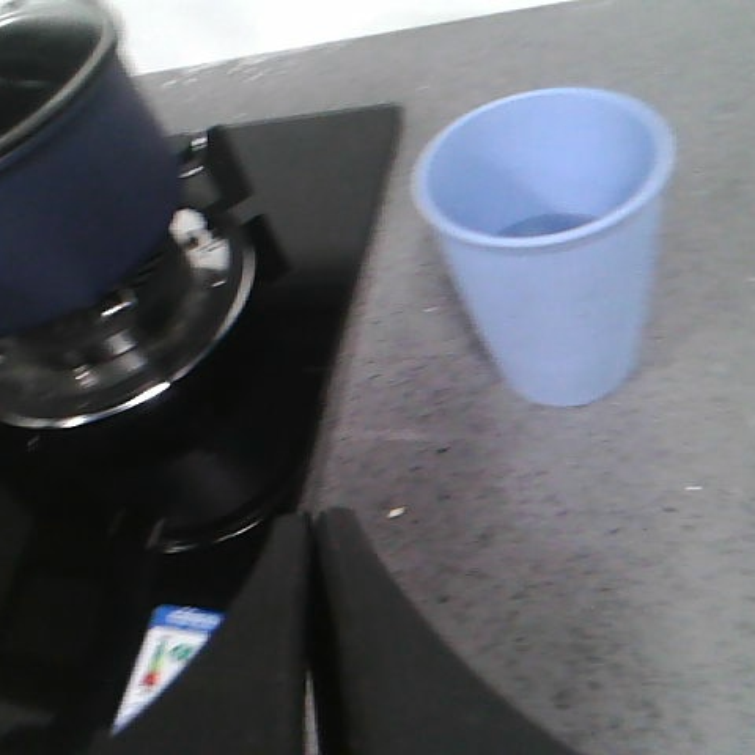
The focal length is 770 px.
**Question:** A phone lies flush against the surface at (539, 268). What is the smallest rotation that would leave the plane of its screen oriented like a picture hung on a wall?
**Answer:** About 6 deg

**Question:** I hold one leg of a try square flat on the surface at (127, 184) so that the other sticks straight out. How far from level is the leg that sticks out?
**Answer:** About 2 deg

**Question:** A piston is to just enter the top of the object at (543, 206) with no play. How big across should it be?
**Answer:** About 81 mm

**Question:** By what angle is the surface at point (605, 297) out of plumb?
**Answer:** About 7 deg

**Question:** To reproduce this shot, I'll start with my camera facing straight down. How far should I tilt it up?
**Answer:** About 41 deg

